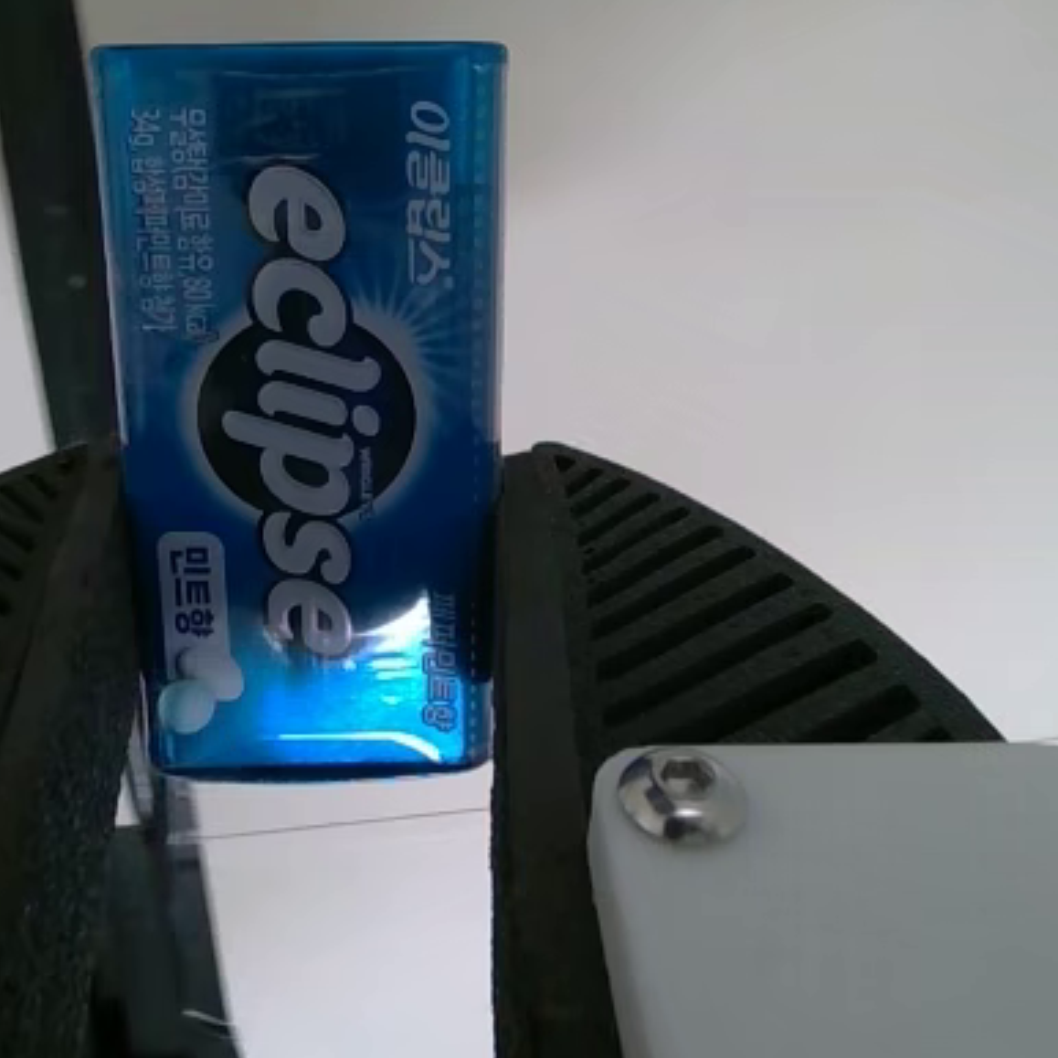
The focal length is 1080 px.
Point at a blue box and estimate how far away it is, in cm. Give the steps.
Location: (300, 193)
Opposite edges: (298, 45), (298, 777)
Size in the image = 777 - 45 = 732 px
Actual size ~ 7.2 cm
Depth = focal length * actual size / size in the image = 1080 * 7.2 / 732 = 10.6 cm
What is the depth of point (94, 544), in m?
0.098
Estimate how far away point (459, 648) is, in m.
0.108
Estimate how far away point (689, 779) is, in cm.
6.3
